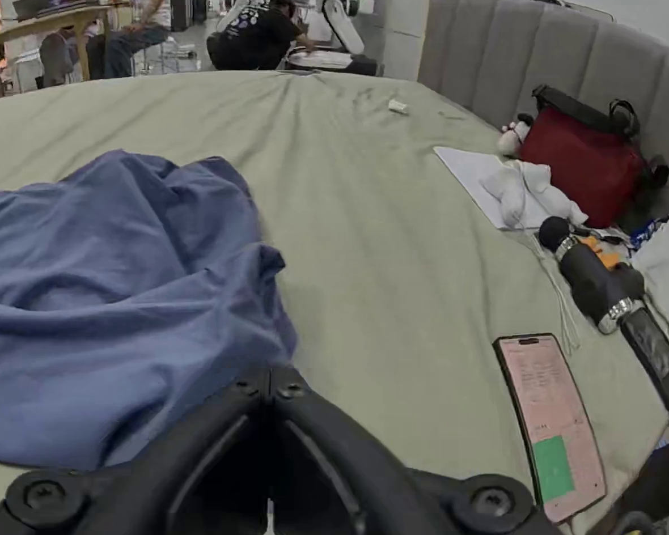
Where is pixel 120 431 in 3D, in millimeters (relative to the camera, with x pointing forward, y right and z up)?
(135, -110, -95)

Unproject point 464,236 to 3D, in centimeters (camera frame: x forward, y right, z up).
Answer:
(36.4, 15.4, 3.2)

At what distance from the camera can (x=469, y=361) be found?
0.246 meters

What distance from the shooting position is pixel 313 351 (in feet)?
0.761

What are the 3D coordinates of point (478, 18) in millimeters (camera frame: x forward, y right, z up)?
(653, 432, 644)

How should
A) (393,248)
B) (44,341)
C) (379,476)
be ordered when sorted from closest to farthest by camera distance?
1. (379,476)
2. (44,341)
3. (393,248)

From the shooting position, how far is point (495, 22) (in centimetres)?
60.6

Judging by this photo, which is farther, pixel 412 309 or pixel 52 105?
pixel 52 105

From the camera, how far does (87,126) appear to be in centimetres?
43.9

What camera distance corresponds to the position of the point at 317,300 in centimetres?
26.6

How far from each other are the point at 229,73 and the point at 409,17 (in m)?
2.472

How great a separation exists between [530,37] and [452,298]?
0.685 meters

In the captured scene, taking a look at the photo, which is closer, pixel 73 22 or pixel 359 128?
pixel 359 128

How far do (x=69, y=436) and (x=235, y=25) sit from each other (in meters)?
2.442

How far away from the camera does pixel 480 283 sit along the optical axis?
1.023ft

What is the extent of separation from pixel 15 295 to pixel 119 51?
2.052m

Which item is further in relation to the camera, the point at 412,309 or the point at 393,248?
the point at 393,248

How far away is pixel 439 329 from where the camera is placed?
265 mm

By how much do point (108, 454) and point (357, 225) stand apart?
30.2cm

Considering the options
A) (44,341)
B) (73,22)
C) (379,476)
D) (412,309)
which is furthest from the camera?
(73,22)

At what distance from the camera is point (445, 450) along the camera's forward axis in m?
0.192

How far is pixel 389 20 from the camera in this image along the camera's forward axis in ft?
7.583

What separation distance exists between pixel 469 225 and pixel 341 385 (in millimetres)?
266
